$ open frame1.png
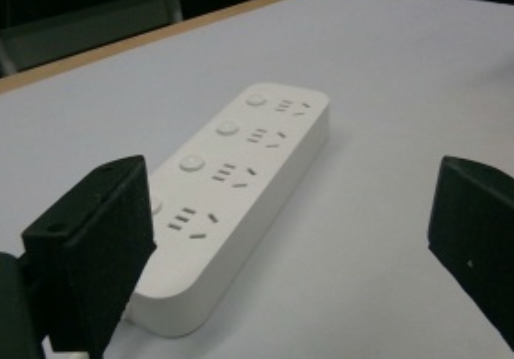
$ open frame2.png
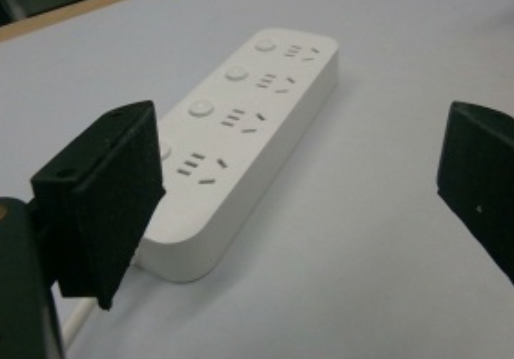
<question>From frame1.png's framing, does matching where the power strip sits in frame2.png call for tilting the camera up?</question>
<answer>no</answer>
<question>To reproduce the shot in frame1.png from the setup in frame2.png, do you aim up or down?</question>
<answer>up</answer>
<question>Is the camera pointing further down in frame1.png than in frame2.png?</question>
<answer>no</answer>
